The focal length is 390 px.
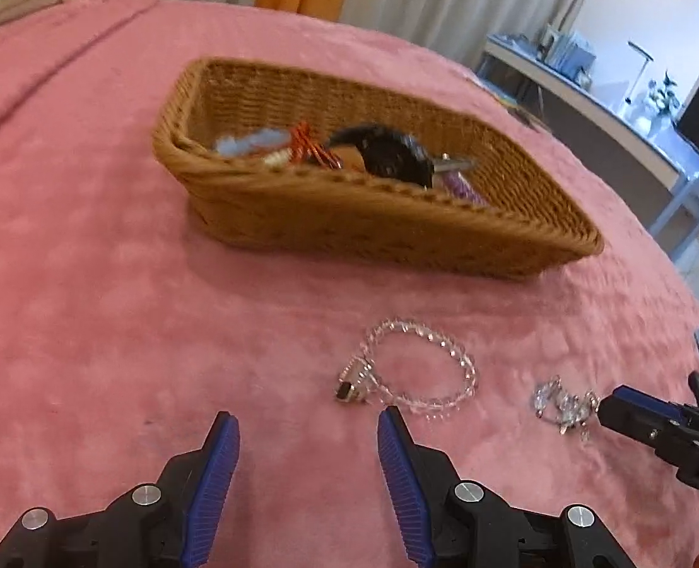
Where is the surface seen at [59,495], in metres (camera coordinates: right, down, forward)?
(-0.093, 0.067, 0.085)

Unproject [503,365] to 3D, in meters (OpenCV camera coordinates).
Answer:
(0.086, 0.043, 0.201)

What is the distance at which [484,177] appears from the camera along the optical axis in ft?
1.121

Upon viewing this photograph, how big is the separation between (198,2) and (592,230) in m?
1.259

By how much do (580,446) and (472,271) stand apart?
5.11 inches

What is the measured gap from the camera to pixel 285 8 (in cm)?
149.4

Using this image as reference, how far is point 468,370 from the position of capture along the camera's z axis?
0.188 m

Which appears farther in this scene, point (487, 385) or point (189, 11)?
point (189, 11)

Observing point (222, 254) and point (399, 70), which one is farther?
point (399, 70)

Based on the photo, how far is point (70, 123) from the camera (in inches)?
9.22

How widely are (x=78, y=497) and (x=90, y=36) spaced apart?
63.8 cm

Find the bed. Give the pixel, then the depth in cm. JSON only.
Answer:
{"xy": [26, 285], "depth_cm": 13.2}

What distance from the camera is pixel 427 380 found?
0.573 ft

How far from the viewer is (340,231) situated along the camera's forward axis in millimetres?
193

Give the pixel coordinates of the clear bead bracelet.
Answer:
(414, 366)

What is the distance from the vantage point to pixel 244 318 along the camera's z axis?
0.539 ft

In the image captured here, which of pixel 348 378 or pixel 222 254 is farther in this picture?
pixel 222 254

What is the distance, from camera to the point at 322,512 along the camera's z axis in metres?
0.117

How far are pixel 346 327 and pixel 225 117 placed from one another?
195 millimetres
